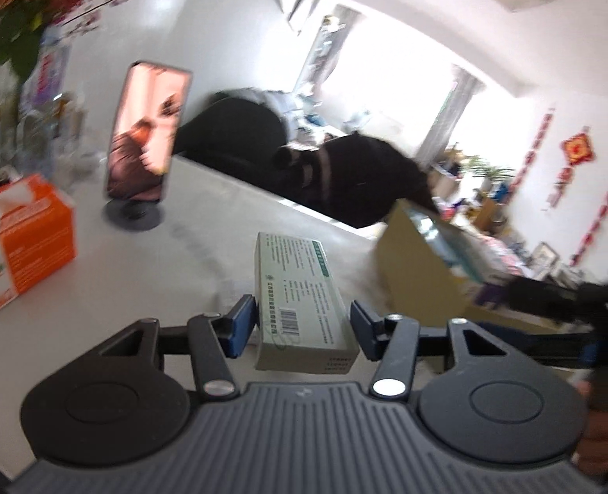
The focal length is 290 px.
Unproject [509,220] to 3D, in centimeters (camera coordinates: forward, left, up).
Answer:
(273.9, -236.6, 28.4)

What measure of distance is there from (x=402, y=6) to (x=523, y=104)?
82.35 inches

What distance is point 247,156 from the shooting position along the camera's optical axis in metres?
1.141

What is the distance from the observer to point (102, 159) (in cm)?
37.7

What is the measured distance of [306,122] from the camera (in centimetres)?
302.8

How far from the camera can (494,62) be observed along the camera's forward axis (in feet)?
8.987

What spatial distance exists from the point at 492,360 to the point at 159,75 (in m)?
0.365

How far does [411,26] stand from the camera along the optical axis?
2.770 meters

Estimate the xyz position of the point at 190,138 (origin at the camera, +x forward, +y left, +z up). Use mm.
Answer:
(1023, 445, 420)

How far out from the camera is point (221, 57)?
1.060 m

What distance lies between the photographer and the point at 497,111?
3310 mm

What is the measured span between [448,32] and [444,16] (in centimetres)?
31.9

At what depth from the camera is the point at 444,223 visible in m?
0.532

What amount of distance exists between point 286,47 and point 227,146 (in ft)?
5.387

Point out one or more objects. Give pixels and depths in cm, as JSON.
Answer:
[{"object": "green-and-white box", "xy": [298, 295], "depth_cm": 14.7}, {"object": "counter", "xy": [107, 306], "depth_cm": 22.3}]

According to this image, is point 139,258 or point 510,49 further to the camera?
point 510,49

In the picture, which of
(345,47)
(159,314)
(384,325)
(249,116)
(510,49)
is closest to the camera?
(384,325)

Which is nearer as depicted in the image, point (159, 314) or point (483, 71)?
point (159, 314)
